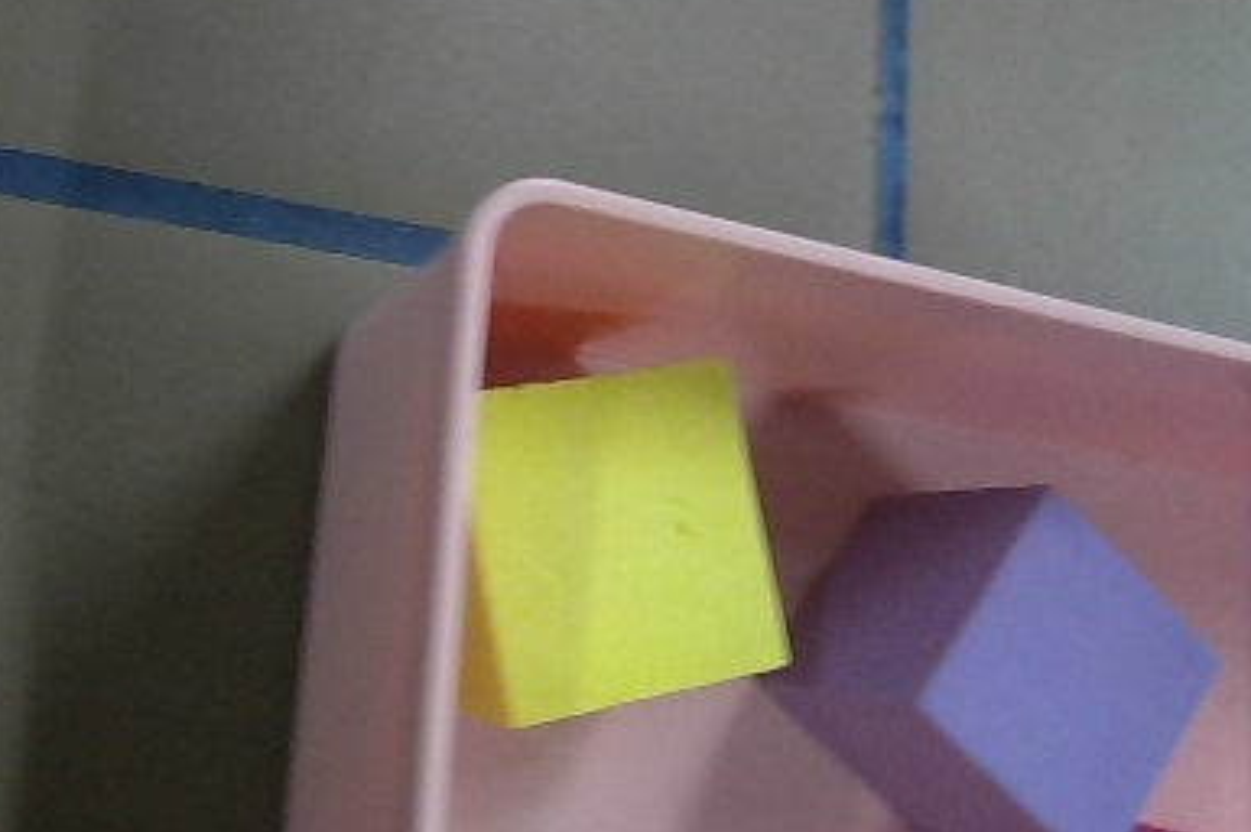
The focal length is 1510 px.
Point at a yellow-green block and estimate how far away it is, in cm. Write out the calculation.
Position in the image: (622, 557)
Opposite edges: (567, 382), (631, 701)
Span in the image = √((631 - 567)² + (701 - 382)²) = 325 px
Physical span ≈ 6.2 cm
Depth = focal length × physical span / span in the image = 1510 × 6.2 / 325 = 28.8 cm
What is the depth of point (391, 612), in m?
0.26
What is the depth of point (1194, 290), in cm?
43.6
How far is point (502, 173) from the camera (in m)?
0.36
